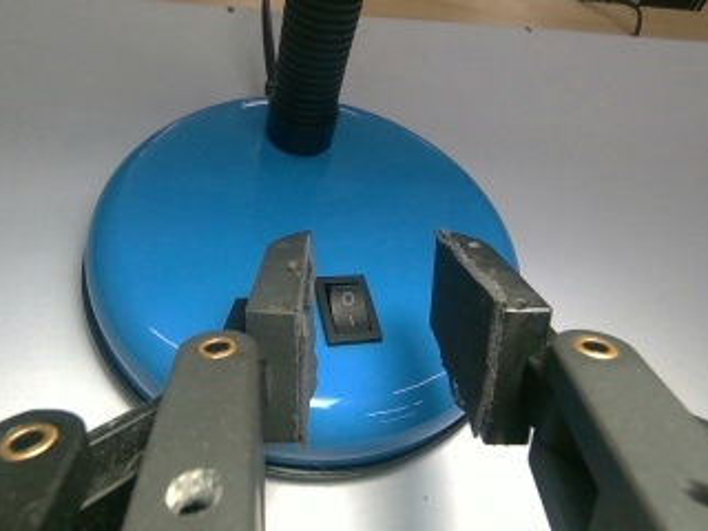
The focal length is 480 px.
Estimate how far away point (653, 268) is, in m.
0.203
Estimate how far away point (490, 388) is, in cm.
7.7
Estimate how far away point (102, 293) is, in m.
0.127
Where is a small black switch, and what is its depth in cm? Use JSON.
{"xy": [346, 304], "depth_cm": 13.0}
